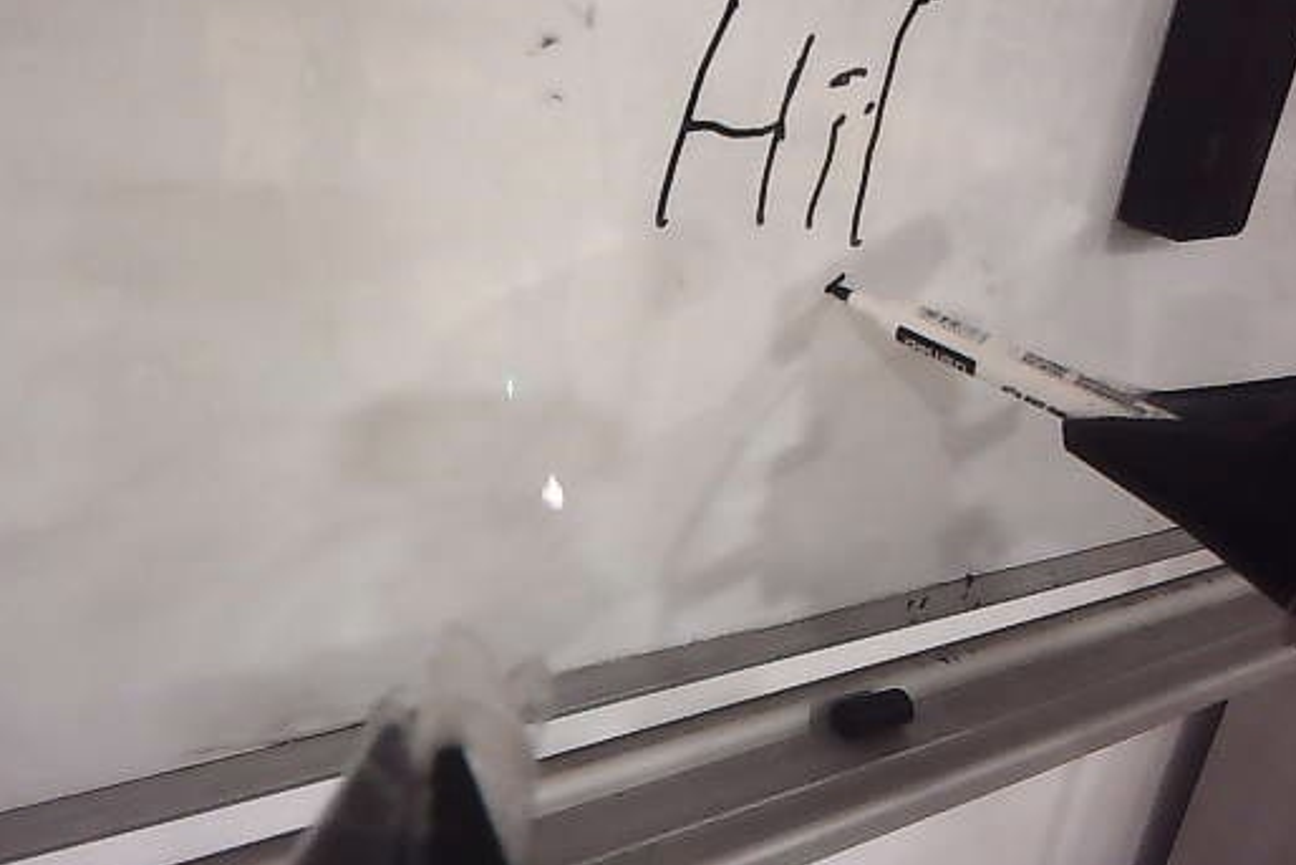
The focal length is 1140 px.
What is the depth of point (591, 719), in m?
0.431
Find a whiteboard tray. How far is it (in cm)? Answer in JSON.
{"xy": [704, 788], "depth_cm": 43.4}
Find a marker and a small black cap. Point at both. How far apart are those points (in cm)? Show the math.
Marker: pixel (987, 354), depth: about 38.1 cm
Small black cap: pixel (866, 714), depth: about 47.7 cm
Offset across the image: about 15.5 cm
Depth offset = 47.7 - 38.1 = 9.6 cm
Total distance = sqrt(offset across the image^2 + depth offset^2) = sqrt(15.5^2 + 9.6^2) = 18.2 cm
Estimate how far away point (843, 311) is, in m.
0.423
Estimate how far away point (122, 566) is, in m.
0.318
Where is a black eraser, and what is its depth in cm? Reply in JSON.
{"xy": [1216, 74], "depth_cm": 45.1}
